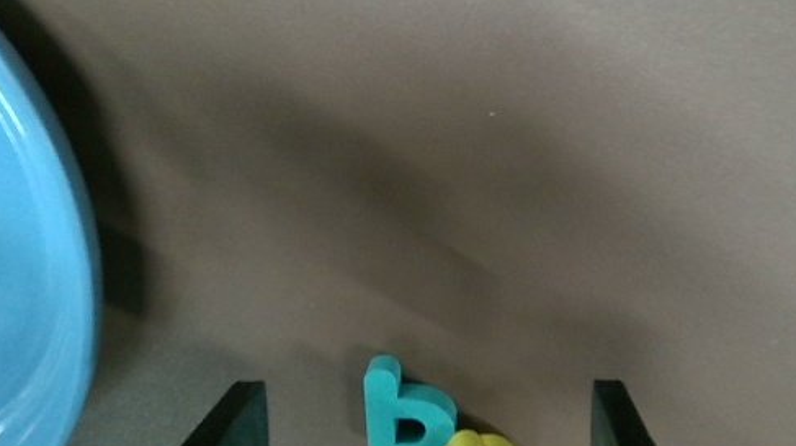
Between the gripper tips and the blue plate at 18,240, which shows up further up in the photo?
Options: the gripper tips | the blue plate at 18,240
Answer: the blue plate at 18,240
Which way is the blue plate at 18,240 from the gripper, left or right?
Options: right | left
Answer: left
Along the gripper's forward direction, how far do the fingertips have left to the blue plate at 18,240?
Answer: 0.5 centimetres.
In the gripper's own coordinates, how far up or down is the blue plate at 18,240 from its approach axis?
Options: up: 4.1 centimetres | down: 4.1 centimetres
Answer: up: 4.1 centimetres
